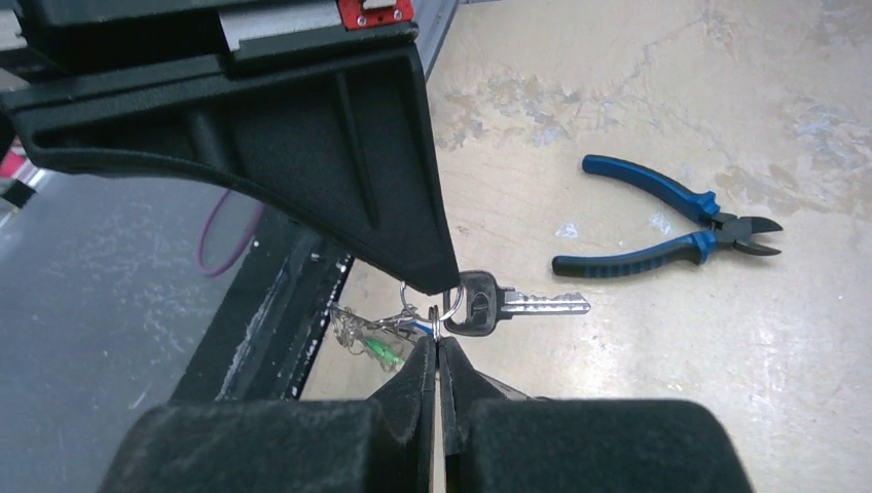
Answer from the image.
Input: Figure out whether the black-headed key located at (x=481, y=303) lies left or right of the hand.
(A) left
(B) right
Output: (B) right
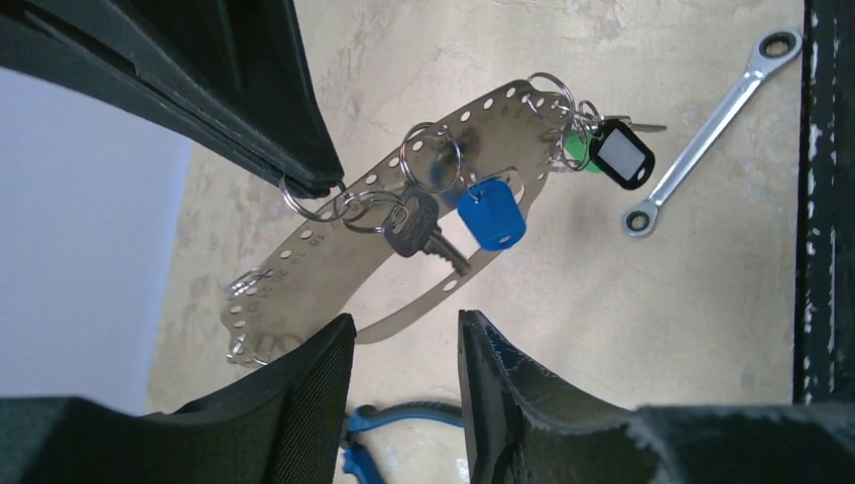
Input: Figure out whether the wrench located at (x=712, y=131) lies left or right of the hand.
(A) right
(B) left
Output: (A) right
